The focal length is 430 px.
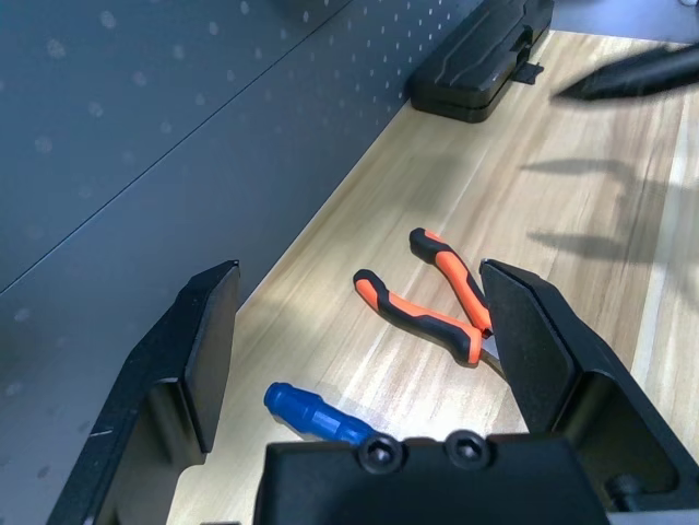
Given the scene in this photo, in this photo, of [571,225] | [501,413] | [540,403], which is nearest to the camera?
[540,403]

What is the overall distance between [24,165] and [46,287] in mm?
52

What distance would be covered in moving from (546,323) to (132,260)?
19.6 cm

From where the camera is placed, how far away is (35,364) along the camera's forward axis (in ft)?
0.610

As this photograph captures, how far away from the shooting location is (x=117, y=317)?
216 millimetres

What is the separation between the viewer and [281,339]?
294 millimetres

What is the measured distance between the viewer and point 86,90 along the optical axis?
0.172 metres

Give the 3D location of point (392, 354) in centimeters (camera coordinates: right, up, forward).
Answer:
(2.8, -5.7, 27.6)

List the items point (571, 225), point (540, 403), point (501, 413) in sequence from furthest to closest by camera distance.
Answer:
point (571, 225), point (501, 413), point (540, 403)

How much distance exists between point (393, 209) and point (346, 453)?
31.1cm

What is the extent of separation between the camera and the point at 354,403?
0.850 feet

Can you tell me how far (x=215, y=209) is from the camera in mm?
256

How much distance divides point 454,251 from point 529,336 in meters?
0.230

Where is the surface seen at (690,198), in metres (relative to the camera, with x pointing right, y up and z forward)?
(0.266, 0.053, 0.329)

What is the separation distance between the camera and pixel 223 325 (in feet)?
0.358

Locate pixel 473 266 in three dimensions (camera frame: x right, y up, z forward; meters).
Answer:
(0.090, 0.000, 0.312)

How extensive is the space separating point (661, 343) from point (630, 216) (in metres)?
0.112

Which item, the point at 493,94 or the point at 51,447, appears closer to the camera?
the point at 51,447

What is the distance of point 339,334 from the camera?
0.292m

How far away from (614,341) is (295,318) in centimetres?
20.7

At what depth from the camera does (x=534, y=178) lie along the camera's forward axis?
365 mm

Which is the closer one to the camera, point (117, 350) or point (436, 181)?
point (117, 350)

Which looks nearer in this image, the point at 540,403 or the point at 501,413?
the point at 540,403
